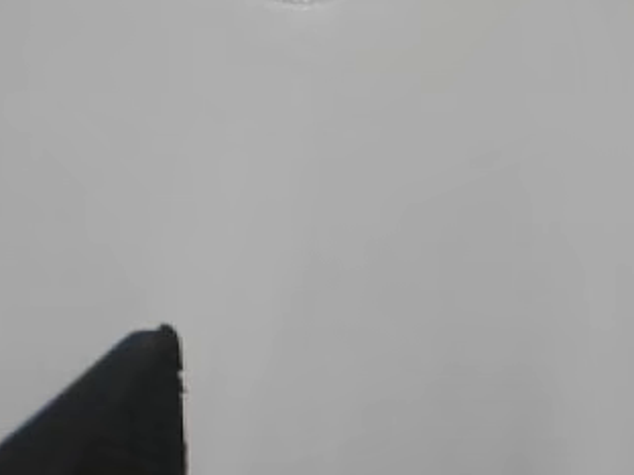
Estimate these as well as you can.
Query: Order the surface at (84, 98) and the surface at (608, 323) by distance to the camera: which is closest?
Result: the surface at (608, 323)
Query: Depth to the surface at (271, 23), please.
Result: 44.8 cm
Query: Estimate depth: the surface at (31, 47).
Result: 43.8 cm
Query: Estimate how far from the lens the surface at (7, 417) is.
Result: 34.6 cm
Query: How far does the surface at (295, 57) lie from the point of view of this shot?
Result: 43.5 cm
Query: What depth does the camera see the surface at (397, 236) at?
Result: 37.8 cm
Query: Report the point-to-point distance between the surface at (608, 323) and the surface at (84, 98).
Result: 22.9 cm
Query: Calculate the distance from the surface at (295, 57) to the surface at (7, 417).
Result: 18.6 cm
